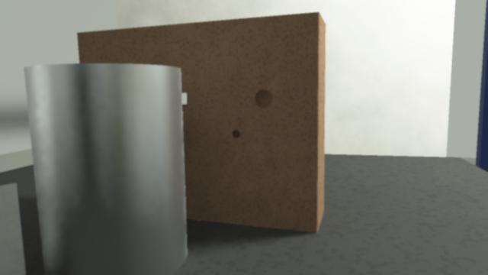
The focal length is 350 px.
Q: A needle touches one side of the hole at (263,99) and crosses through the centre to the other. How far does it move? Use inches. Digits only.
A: 0.5
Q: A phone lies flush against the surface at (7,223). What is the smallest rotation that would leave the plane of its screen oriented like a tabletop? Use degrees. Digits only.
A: 90
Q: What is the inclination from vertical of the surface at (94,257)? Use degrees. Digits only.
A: 0
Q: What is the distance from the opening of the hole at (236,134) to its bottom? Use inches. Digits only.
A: 0.2
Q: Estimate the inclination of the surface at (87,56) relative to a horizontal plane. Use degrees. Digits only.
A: 90
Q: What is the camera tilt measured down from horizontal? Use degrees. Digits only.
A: 7
